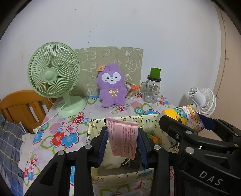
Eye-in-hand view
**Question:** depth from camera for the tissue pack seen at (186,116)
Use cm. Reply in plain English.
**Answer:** From the viewpoint of this photo, the tissue pack seen at (186,116) is 10.8 centimetres away.

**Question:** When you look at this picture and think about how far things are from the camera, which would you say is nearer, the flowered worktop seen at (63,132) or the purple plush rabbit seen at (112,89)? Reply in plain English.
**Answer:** Between the flowered worktop seen at (63,132) and the purple plush rabbit seen at (112,89), the one more in the foreground is the flowered worktop.

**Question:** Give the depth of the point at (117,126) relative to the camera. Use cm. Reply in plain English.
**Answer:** From the lens, the point at (117,126) is about 10.3 centimetres away.

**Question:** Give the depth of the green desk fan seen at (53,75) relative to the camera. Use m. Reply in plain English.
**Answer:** Seen from the camera, the green desk fan seen at (53,75) lies at a depth of 0.229 metres.

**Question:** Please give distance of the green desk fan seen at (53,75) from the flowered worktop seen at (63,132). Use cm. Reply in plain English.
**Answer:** The direct distance between the green desk fan seen at (53,75) and the flowered worktop seen at (63,132) works out to 21.1 centimetres.

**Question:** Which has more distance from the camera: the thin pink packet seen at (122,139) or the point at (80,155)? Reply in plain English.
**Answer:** Comparing the point at (80,155) with the thin pink packet seen at (122,139), the object at greater depth is the thin pink packet seen at (122,139).

